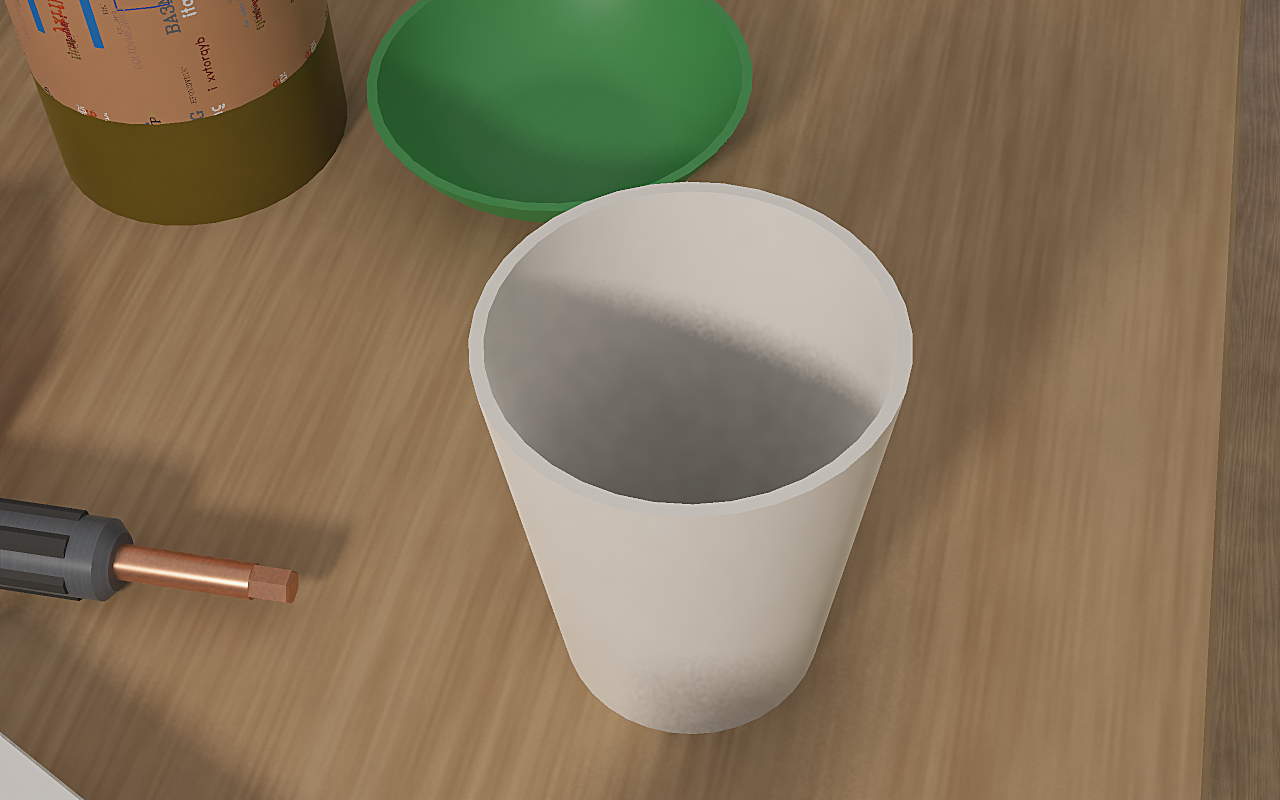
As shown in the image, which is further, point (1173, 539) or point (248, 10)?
point (248, 10)

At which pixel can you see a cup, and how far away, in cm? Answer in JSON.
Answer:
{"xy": [691, 406], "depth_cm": 43.8}

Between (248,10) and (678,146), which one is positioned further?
(678,146)

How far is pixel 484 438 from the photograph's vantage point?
487 mm

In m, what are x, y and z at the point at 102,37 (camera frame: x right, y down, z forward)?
(-0.143, -0.096, 0.487)

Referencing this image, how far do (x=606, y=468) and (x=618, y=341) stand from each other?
0.125ft

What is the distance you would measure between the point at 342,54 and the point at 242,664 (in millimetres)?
227

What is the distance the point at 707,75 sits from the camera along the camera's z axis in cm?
55.3

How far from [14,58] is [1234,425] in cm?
129.5

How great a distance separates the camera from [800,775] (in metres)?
0.422

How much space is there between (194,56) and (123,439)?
0.105m

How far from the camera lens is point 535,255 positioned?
0.386 meters

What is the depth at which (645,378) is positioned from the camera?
1.408ft

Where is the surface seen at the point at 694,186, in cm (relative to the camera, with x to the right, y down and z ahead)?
(1.2, -4.6, 39.5)

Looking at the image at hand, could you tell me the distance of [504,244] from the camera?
20.98 inches

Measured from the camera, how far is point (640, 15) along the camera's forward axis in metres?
0.570

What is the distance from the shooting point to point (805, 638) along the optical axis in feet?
1.347

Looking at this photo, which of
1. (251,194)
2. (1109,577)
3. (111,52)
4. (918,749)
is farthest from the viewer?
(251,194)
